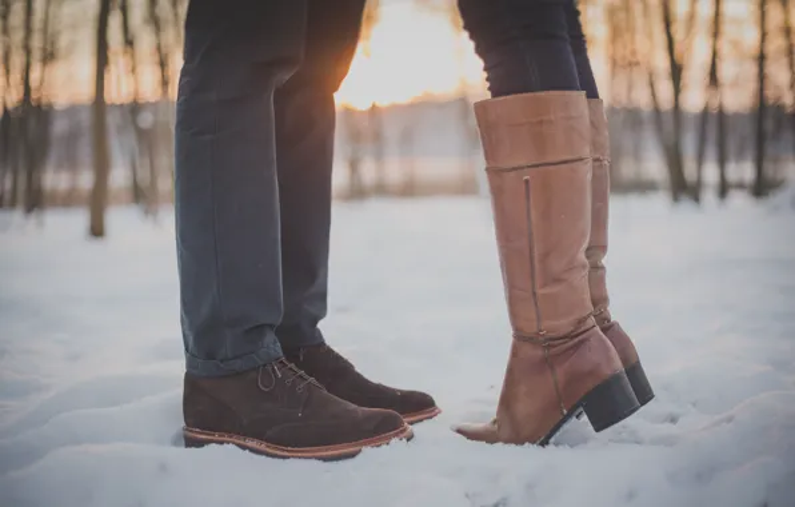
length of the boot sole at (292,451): 28.5 cm
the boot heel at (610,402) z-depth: 107.9 cm
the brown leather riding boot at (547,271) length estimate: 45.0 cm
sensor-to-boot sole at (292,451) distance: 109.1 cm
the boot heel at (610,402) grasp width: 5.5 cm
